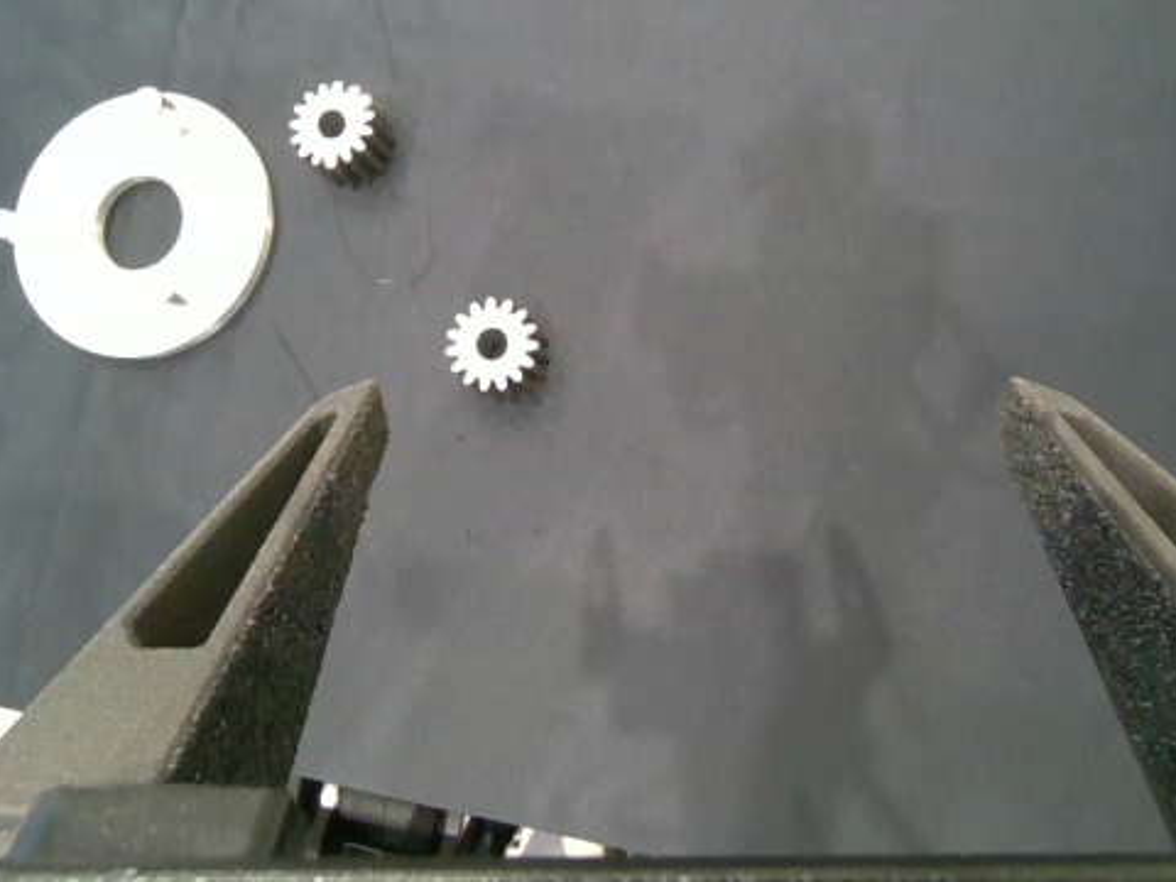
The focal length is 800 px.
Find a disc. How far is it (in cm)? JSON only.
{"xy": [216, 246], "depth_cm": 39.2}
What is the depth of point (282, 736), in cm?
8.8
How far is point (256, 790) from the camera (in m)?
0.06
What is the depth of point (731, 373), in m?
0.36
